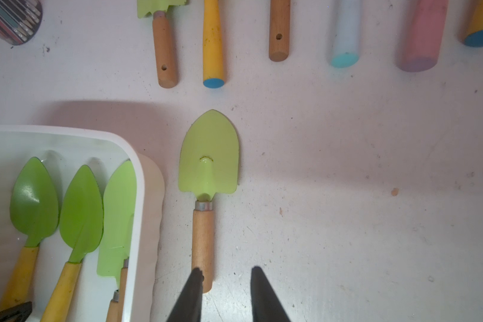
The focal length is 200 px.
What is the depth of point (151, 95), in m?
0.267
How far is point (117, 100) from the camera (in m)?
0.278
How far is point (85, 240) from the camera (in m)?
0.250
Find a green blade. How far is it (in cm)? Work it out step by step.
Position in the image: (33, 208)
Opposite edges: (34, 157), (34, 246)
Apparent size = 246 - 157 = 89 px
Physical size ≈ 11.3 cm
Distance = focal length · physical size / apparent size = 200 · 11.3 / 89 = 25.4 cm
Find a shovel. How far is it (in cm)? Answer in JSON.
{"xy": [210, 147], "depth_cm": 23.1}
